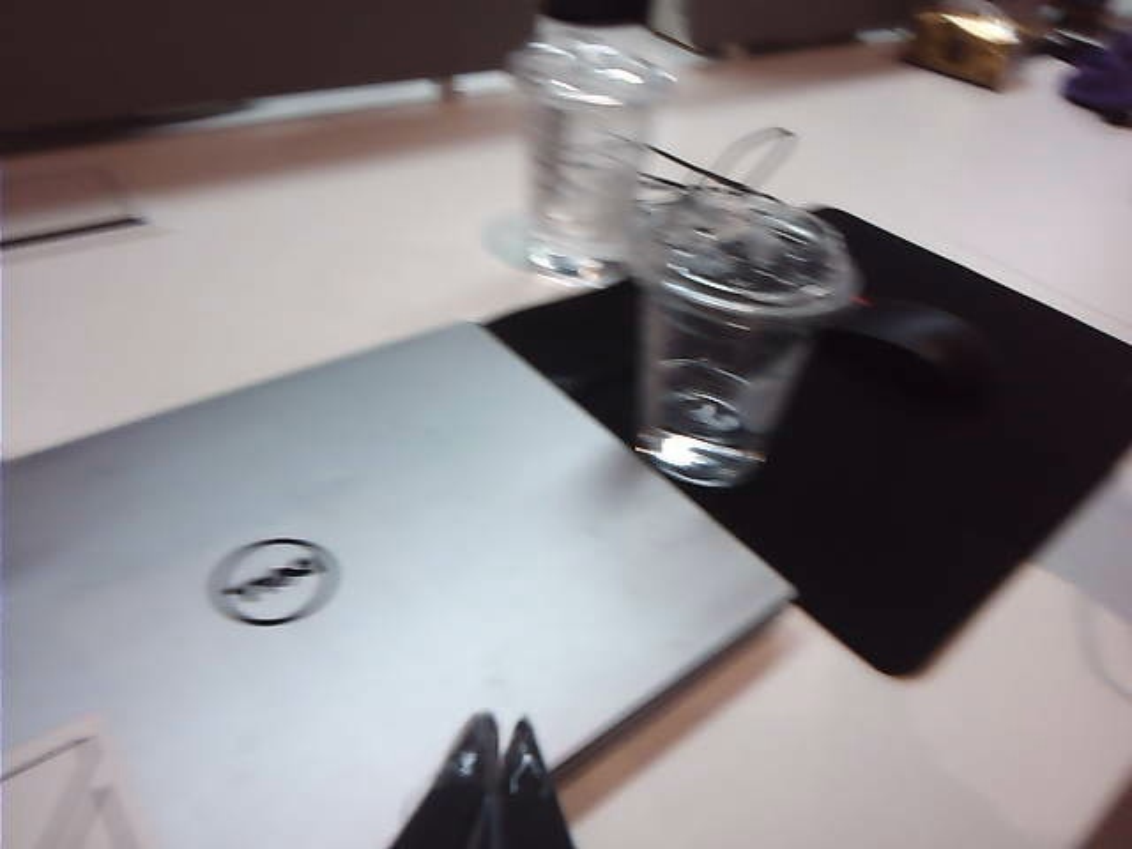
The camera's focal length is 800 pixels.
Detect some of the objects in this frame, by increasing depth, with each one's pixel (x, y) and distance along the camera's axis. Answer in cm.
- silver laptop: [280, 604], 28.3 cm
- clear plastic cup: [736, 289], 30.9 cm
- black mouse pad: [892, 508], 38.0 cm
- clear plastic cup: [591, 105], 43.9 cm
- black computer mouse: [929, 349], 45.5 cm
- gold box: [980, 50], 99.3 cm

